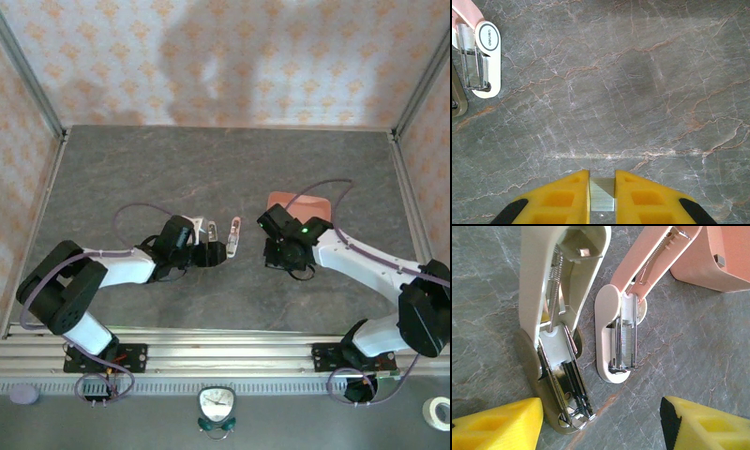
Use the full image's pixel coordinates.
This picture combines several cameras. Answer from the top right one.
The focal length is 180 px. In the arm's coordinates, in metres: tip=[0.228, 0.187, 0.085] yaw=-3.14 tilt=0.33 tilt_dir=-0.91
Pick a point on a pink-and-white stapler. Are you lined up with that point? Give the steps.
Pink-and-white stapler: at (487, 61)
Spot straight below the gripper: (603, 179)
Error right in the image ~ -0.113 m
Error up in the image ~ 0.063 m
Image right, in the arm's axes = (cos(yaw), sin(yaw)) = (cos(-3.14), sin(-3.14)) = (-1.000, -0.002)
Image up, in the arm's axes = (-sin(yaw), cos(yaw)) = (0.002, -1.000)
Move = error right * image right + error up * image up = -0.113 * (-1.000, -0.002) + 0.063 * (0.002, -1.000) = (0.113, -0.063) m
Goal = tip + move = (0.228, 0.187) + (0.113, -0.063) = (0.341, 0.124) m
Distance to move = sqrt(0.113**2 + (-0.063)**2) = 0.129 m
Lined up (within 0.02 m)? 0.129 >= 0.02, so no
